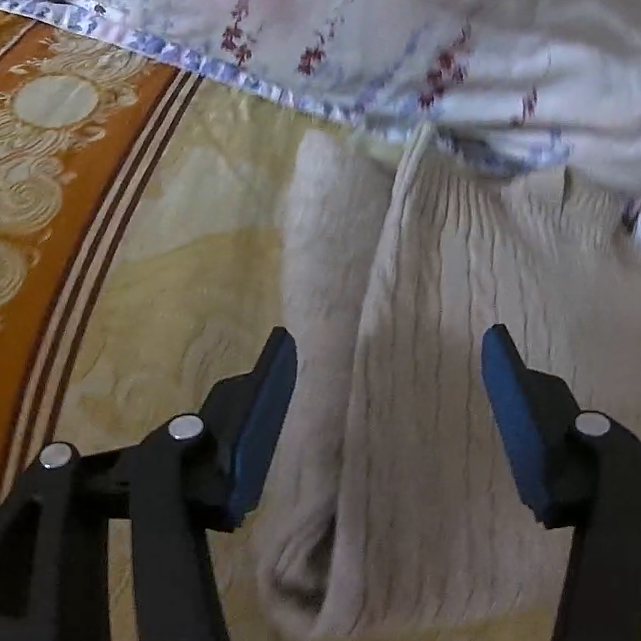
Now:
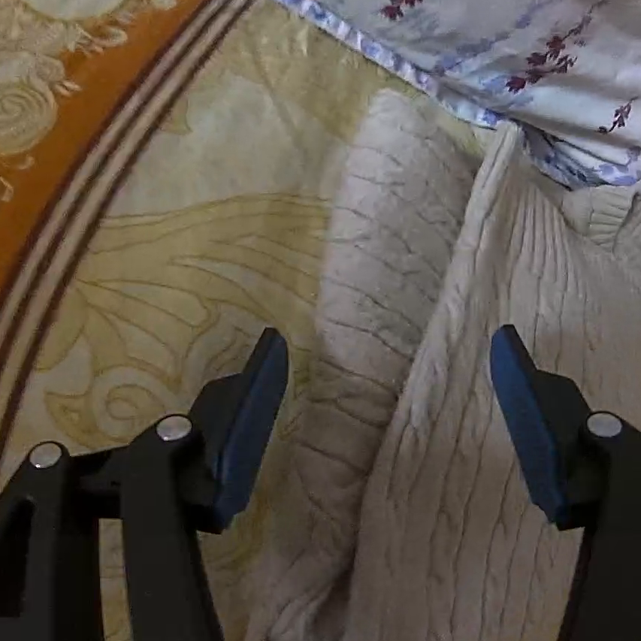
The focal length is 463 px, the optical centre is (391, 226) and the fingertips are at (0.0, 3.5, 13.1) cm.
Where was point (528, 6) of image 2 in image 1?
[410, 35]
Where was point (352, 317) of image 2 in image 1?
[308, 304]
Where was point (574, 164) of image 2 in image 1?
[509, 158]
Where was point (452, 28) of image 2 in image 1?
[357, 69]
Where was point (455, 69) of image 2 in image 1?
[371, 102]
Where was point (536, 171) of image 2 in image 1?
[474, 172]
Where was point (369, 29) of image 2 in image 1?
[295, 87]
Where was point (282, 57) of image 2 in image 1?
[228, 125]
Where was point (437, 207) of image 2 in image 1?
[364, 212]
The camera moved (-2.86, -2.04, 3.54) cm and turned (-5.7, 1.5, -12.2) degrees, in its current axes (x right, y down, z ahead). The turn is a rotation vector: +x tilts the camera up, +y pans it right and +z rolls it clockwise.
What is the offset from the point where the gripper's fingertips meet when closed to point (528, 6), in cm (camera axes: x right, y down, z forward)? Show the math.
In image 1: (410, 35)
Lens distortion: too large to triangulate
Depth: about 15.9 cm
Right of the camera: about 5.3 cm
Down from the camera: about -8.5 cm
Offset = (right, down, depth) - fingertips = (5.3, -8.5, 15.9) - (0.0, 3.5, 13.1) = (5.3, -12.0, 2.8) cm
If I closed now, would that point be between the fingertips? no
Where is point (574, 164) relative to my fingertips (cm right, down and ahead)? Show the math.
In image 1: (509, 158)
Lens distortion: too large to triangulate
Depth: about 25.4 cm
Right of the camera: about 10.7 cm
Down from the camera: about -3.6 cm
Offset = (right, down, depth) - fingertips = (10.7, -3.6, 25.4) - (0.0, 3.5, 13.1) = (10.7, -7.1, 12.3) cm
If I closed now, would that point be between the fingertips? no
